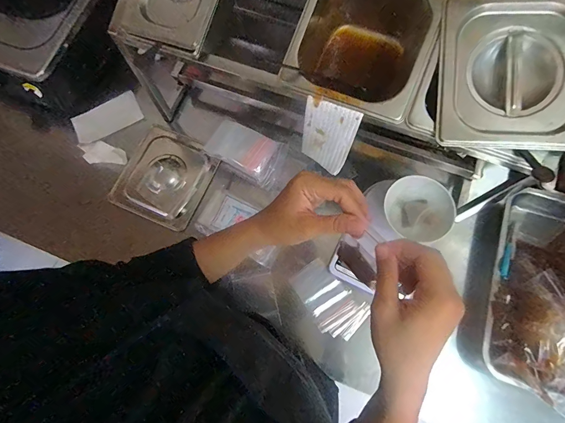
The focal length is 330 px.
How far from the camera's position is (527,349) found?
469mm

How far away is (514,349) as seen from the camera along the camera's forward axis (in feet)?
1.55

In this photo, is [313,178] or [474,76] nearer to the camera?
[313,178]

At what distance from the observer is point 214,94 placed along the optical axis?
0.74m

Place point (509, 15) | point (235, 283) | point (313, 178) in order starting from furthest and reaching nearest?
point (235, 283) → point (509, 15) → point (313, 178)

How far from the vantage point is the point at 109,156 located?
62.1 cm

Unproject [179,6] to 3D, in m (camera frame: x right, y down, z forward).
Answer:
(-0.134, -0.267, 0.428)

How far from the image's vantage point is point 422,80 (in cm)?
38.8

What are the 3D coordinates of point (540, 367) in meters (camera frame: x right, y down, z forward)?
(0.362, 0.219, 0.461)

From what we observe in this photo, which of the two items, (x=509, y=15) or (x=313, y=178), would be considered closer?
(x=313, y=178)

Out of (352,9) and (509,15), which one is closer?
(509,15)

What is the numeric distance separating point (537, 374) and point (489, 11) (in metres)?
0.48

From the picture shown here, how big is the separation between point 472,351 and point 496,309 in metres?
0.10

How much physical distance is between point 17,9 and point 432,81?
806 mm

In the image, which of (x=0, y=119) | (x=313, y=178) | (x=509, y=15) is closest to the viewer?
(x=313, y=178)

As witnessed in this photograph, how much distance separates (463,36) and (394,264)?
0.949 ft

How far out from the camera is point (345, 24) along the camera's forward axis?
467 millimetres

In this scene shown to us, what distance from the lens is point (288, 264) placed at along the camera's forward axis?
0.56m

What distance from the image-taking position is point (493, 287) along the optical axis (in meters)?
0.52

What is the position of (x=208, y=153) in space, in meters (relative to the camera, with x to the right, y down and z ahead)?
(-0.140, -0.110, 0.621)

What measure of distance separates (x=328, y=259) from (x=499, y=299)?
26.7 cm

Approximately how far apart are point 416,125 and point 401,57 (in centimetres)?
15.7

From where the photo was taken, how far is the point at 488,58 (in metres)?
0.38
